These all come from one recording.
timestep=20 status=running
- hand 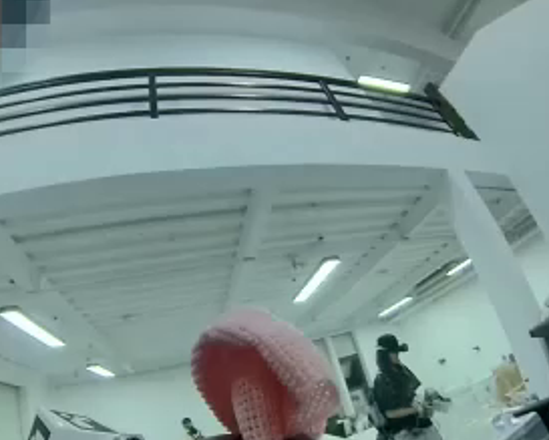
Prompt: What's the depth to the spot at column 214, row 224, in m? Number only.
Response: 2.82

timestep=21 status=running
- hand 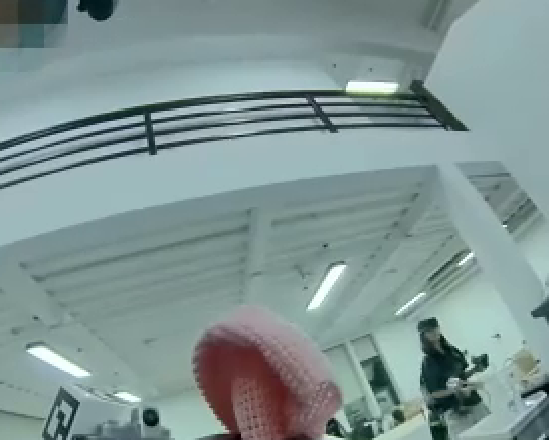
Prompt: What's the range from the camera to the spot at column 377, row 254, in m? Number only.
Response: 4.50

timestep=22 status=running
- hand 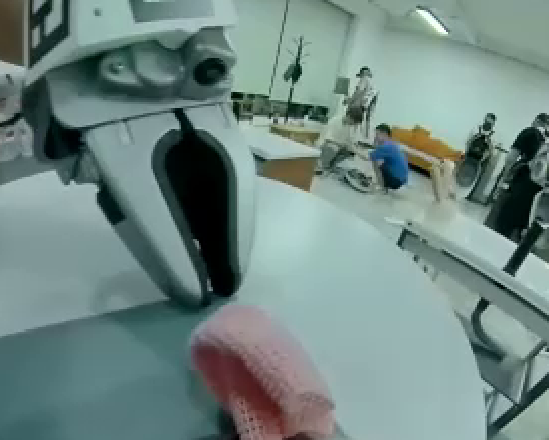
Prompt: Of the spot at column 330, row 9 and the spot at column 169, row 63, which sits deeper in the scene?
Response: spot at column 330, row 9

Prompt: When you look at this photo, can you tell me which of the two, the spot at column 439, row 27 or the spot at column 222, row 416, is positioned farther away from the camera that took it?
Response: spot at column 439, row 27

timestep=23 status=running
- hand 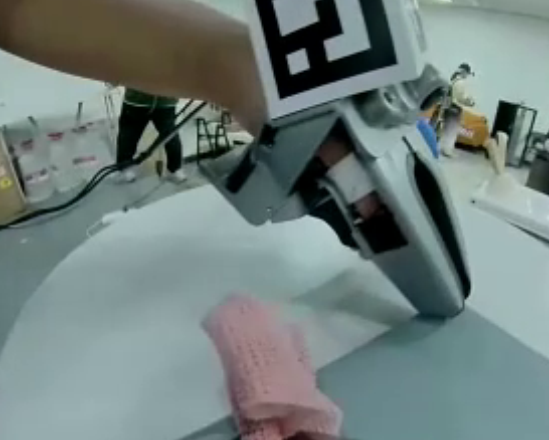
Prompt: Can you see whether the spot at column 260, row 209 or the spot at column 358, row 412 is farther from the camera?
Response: spot at column 260, row 209

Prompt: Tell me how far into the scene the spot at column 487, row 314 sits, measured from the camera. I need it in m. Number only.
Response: 0.16

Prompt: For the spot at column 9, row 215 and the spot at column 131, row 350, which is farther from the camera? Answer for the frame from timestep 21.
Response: spot at column 131, row 350

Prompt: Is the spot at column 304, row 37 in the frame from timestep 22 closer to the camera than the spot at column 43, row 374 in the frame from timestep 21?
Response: nope

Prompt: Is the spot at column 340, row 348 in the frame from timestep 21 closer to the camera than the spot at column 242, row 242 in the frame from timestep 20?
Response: nope

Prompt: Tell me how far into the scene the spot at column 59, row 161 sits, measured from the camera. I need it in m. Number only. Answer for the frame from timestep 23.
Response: 2.66

